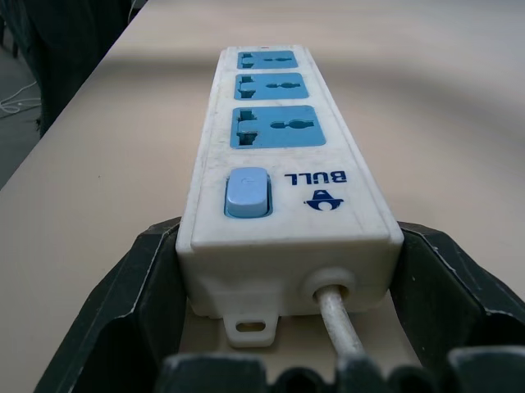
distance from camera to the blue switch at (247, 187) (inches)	3
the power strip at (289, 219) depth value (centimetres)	8
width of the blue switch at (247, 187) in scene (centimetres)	1
